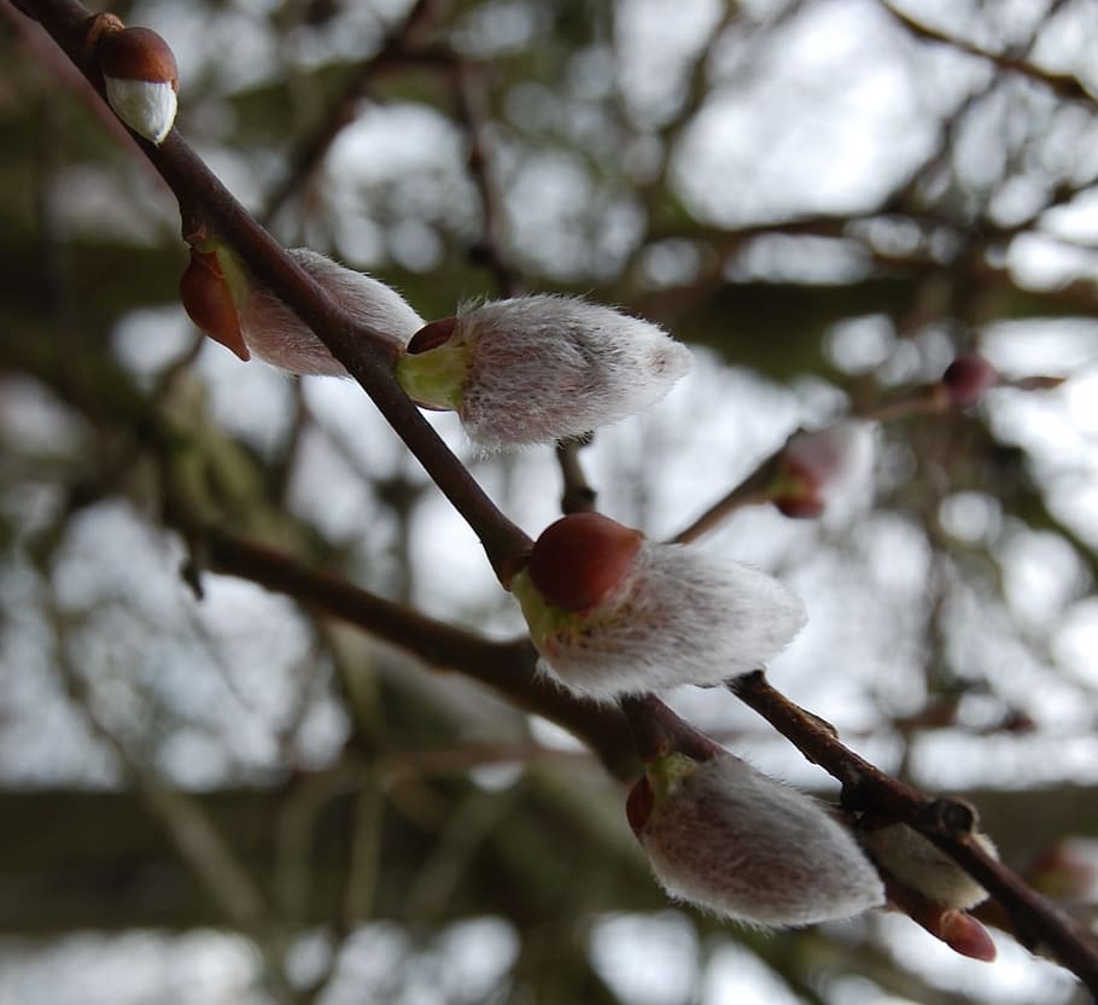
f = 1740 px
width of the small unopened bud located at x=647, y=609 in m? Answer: 0.008 metres or so.
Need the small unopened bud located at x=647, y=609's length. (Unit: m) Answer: I'd guess 0.016 metres.
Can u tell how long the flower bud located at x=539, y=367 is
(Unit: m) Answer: Around 0.017 metres long.
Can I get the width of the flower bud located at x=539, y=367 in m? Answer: I'd put it at 0.009 metres.
